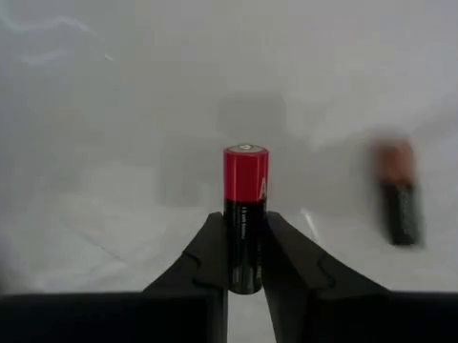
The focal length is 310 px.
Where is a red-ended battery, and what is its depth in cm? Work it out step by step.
Position in the image: (246, 156)
Edge pixels: (224, 219), (265, 219)
Size in the image = 265 - 224 = 41 px
Real size ≈ 1.2 cm
Depth = focal length · real size / size in the image = 310 · 1.2 / 41 = 9.1 cm
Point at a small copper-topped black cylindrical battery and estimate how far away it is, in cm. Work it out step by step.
Position in the image: (395, 151)
Edge pixels: (393, 140), (403, 245)
Size in the image = √((403 - 393)² + (245 - 140)²) = 105 px
Real size ≈ 5.0 cm
Depth = focal length · real size / size in the image = 310 · 5.0 / 105 = 14.8 cm
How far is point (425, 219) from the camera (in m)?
0.150
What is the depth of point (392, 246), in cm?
15.2
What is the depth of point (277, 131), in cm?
14.9
